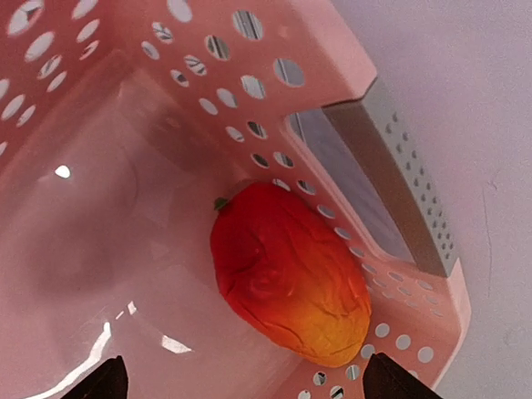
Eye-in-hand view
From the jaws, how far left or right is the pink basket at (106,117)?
For the fingers to line up with the pink basket, the hand should shift 5.3 centimetres to the left.
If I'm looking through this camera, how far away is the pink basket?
In this image, the depth of the pink basket is roughly 10.8 centimetres.
